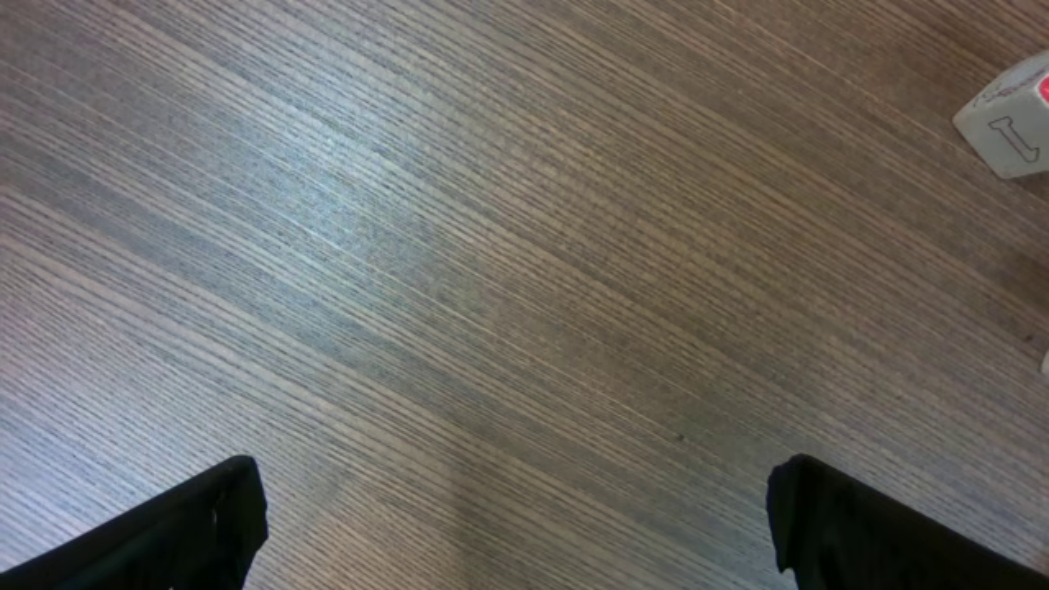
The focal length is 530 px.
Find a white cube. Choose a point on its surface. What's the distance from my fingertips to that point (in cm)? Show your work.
Where the fingertips would meet: pixel (521, 485), depth ≈ 9.5 cm
White cube: pixel (1003, 120), depth ≈ 17.6 cm
Ahead = object depth - fingertip depth = 17.6 - 9.5 = 8.1 cm
Right of the fingertips ≈ 16.0 cm
Down from the fingertips ≈ -9.3 cm
Straight-line distance = √(ahead² + right² + down²) = √(8.1² + 16.0² + (-9.3)²) = 20.2 cm
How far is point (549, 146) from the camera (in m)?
0.192
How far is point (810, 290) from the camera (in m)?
0.194
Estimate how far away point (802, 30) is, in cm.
19.4
